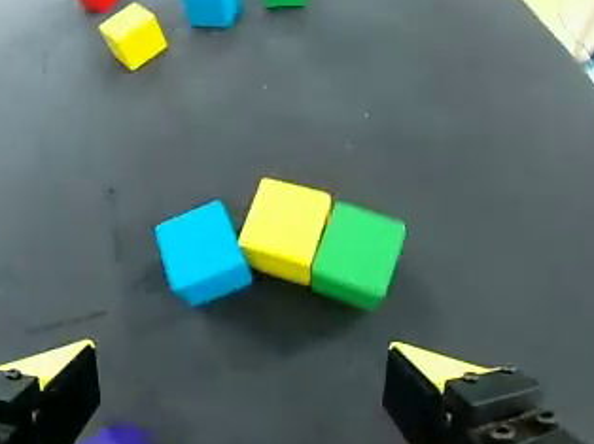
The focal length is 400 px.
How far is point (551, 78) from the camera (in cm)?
19.8
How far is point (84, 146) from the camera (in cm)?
23.3
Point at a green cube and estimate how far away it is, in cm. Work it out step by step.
Position in the image: (358, 254)
Edges: (320, 244), (394, 269)
Apparent size = sqrt((394 - 320)**2 + (269 - 244)**2) = 78 px
True size ~ 3.0 cm
Distance from the camera = focal length * true size / apparent size = 400 * 3.0 / 78 = 15.4 cm
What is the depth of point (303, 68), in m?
0.230
